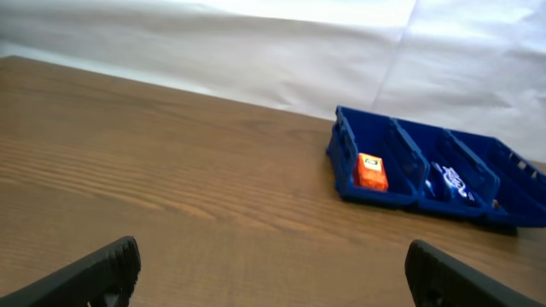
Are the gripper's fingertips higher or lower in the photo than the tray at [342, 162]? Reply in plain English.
The gripper's fingertips are lower in the photo.
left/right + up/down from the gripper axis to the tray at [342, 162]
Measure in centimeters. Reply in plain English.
The in-plane displacement from the gripper axis to the tray at [342, 162] amounts to 9.0 centimeters right and 11.5 centimeters down.
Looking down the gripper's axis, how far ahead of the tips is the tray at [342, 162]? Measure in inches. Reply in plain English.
To be level with the tray at [342, 162], the gripper must still advance 11.3 inches.
